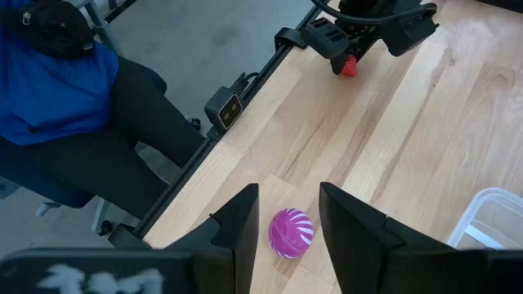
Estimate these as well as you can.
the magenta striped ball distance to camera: 28.9 centimeters
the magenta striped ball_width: 5.0 centimeters
